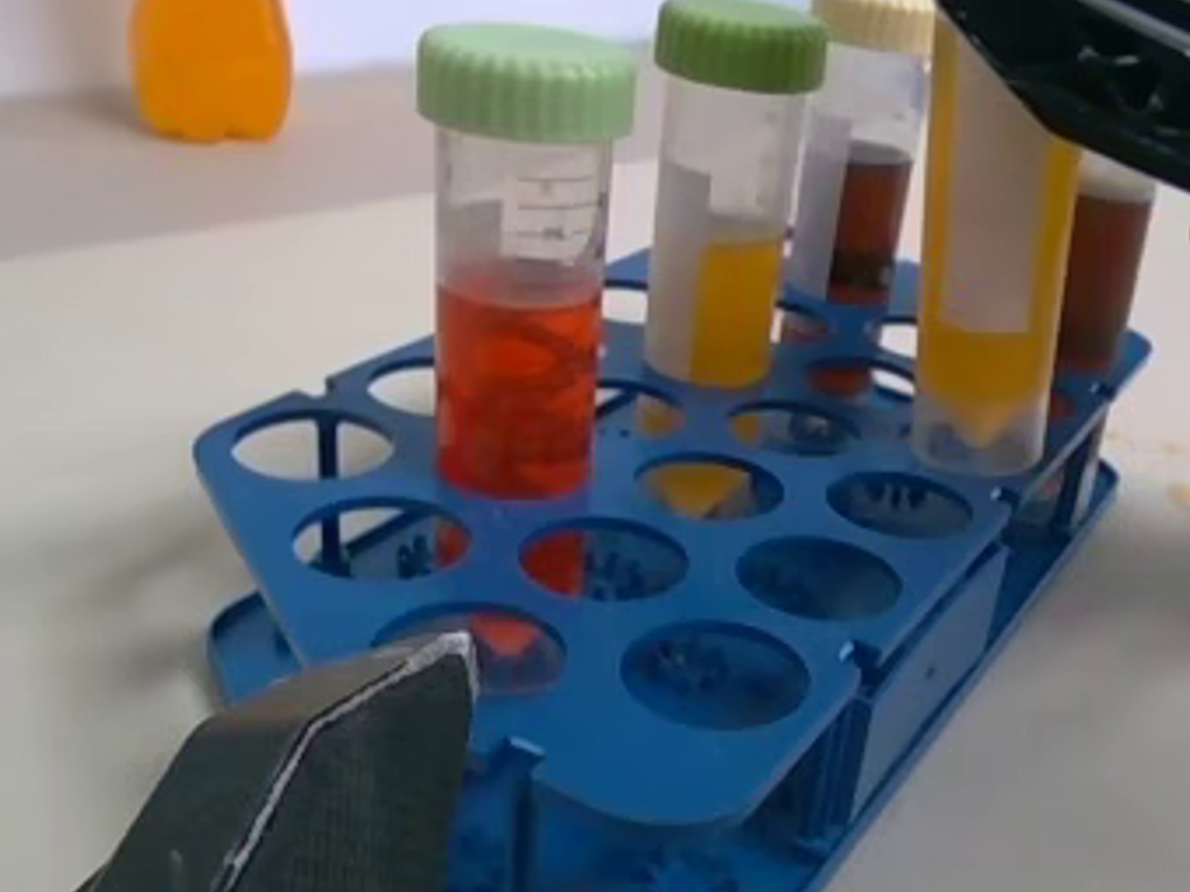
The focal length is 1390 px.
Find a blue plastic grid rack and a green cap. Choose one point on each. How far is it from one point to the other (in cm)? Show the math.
Blue plastic grid rack: at (701, 722), depth ≈ 20.5 cm
Green cap: at (491, 82), depth ≈ 20.6 cm
Difference across the image ≈ 10.1 cm
Depth difference = 20.6 − 20.5 = 0.1 cm
Distance = √(difference across the image² + depth difference²) = √(10.1² + 0.1²) = 10.1 cm
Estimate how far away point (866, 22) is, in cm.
31.9
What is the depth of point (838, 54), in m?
0.324
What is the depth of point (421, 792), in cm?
9.1
